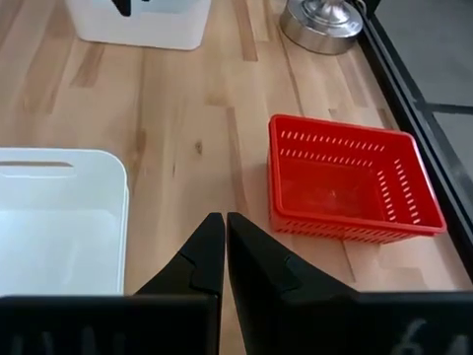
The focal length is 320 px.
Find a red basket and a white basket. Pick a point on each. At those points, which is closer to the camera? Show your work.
Red basket: at (351, 193), depth: about 35.9 cm
White basket: at (165, 25), depth: about 42.9 cm
Comparison: 35.9 < 42.9
Closer: red basket
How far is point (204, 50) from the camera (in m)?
0.475
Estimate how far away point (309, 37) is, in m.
0.495
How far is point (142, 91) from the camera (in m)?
0.411
